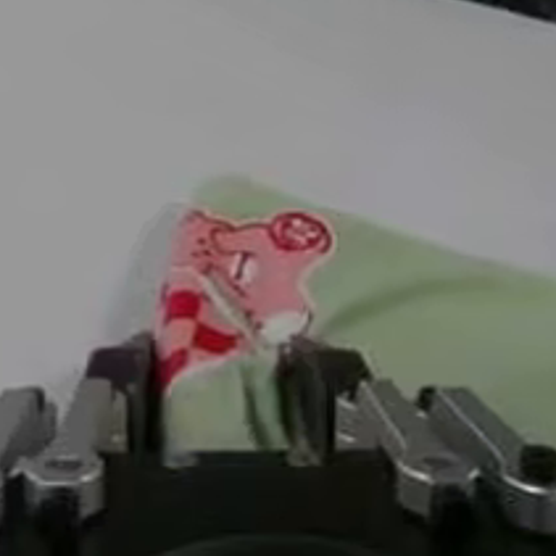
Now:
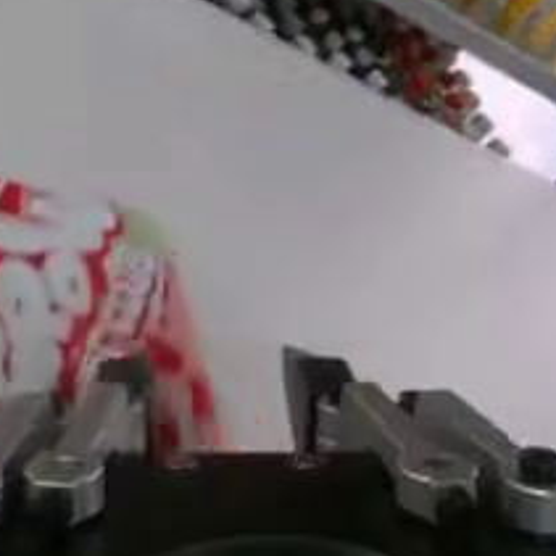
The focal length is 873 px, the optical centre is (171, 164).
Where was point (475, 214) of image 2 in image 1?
out of view
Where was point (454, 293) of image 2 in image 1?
out of view
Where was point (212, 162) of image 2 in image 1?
out of view
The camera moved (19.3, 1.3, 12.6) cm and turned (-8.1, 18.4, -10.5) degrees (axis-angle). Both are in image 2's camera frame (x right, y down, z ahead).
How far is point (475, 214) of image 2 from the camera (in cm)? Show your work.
In image 1: out of view, so can't triangulate
Depth by eye ≈ 59.8 cm
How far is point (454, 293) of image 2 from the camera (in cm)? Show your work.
In image 1: out of view, so can't triangulate
Depth by eye ≈ 49.8 cm
